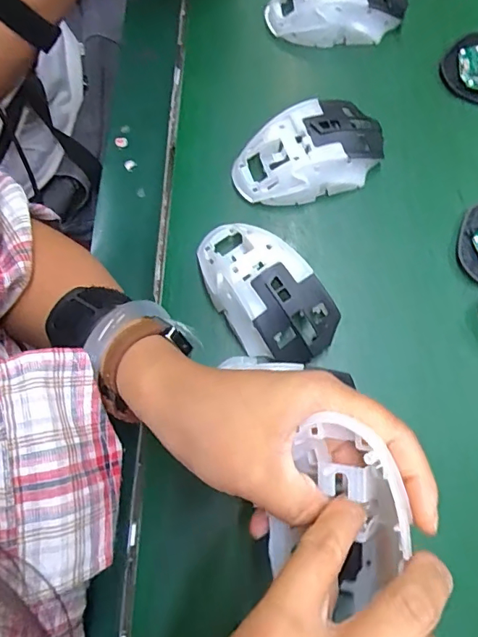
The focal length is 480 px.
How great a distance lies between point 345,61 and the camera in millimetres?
403

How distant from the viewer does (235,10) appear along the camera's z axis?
42.0 centimetres

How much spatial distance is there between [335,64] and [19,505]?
394 mm

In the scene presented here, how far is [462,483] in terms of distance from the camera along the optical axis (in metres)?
0.309

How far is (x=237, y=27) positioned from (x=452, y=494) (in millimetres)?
405

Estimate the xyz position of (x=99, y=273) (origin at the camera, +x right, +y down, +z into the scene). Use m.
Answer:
(-0.090, -0.029, 0.310)

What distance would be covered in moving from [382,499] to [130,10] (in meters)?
0.490

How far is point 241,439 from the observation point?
0.656 feet

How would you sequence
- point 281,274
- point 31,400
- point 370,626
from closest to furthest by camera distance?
point 370,626
point 31,400
point 281,274

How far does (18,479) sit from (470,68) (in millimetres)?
428

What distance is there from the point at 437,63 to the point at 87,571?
43.7 cm

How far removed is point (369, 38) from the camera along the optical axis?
39.8 cm

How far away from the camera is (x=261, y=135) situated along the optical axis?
34.9cm

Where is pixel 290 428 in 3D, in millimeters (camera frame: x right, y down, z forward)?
(23, 48, 211)

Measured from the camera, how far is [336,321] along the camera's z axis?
12.74 inches

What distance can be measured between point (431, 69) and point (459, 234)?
0.492 feet

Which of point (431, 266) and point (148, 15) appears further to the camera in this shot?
point (148, 15)

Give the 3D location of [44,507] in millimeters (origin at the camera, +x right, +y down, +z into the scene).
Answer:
(-87, 84, 215)

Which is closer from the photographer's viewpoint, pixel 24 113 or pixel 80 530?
pixel 80 530

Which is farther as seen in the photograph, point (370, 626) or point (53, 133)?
point (53, 133)

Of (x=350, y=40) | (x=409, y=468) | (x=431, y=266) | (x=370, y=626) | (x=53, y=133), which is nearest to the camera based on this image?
(x=370, y=626)

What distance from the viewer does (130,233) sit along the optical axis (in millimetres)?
358

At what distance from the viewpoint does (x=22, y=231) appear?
286 mm
